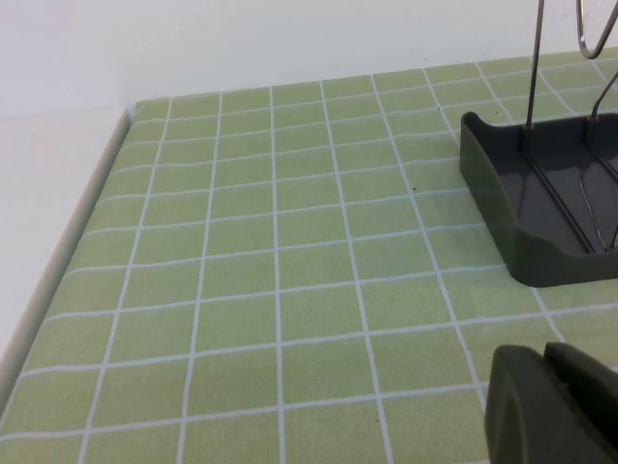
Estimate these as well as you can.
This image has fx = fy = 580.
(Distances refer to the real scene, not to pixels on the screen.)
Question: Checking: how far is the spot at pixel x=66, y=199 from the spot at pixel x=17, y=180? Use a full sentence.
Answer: The direct distance between the spot at pixel x=66, y=199 and the spot at pixel x=17, y=180 works out to 6.6cm.

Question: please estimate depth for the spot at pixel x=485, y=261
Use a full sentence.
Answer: The spot at pixel x=485, y=261 is at a depth of 36.6cm.

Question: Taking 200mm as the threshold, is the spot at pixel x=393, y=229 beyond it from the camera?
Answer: Yep.

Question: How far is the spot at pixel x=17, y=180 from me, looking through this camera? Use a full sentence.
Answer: The spot at pixel x=17, y=180 appears at a camera distance of 50.5cm.

